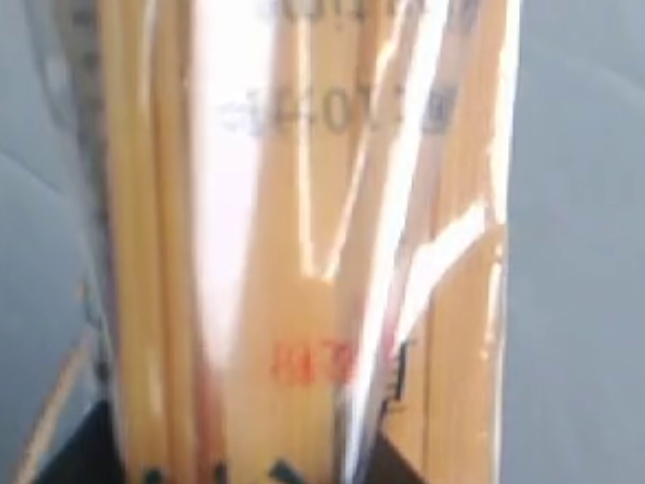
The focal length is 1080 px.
Prompt: The spaghetti package located at <287, 104> or the spot at pixel <643, 223>, which one's closer?
Response: spaghetti package located at <287, 104>

Prompt: Say which is more distant from the camera: the spot at pixel <29, 289> or the spot at pixel <604, 146>.
Response: spot at pixel <29, 289>

Prompt: Going by depth from the camera, is the spot at pixel <139, 146> the nearer one relative to the spot at pixel <621, 353>?
Response: yes

Prompt: What is the distance between the spot at pixel <164, 379> and the spaghetti package located at <287, 104>, measured point to point in cm? Number only.
Response: 2.9

